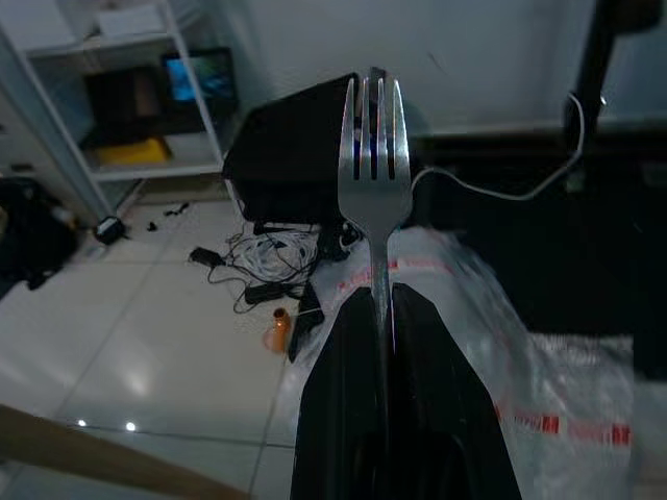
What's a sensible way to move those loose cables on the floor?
Untangle them gently, without yanking
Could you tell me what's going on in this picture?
A black gripper holds up a metal fork above a cluttered tiled floor with tangled cables, clear plastic wrapping and a white shelf.
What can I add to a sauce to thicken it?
A cornstarch slurry
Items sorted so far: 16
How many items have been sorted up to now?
16 items
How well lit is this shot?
Rather dim
If I'm looking through this camera, how far away is the fork seen at [373, 180]? Tell me briefly.
Around 127 mm.
